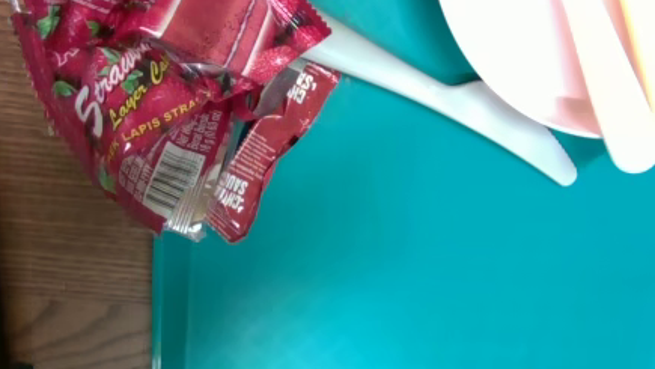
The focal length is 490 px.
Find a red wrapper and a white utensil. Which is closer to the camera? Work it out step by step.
Red wrapper: pixel (231, 17), depth ≈ 18.1 cm
White utensil: pixel (622, 109), depth ≈ 20.1 cm
Depths: 18.1 < 20.1
Closer to the camera: red wrapper
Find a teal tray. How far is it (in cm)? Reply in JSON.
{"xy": [431, 274], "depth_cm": 25.2}
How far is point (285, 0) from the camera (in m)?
0.190
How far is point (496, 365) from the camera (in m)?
0.270
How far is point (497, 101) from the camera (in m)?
0.220
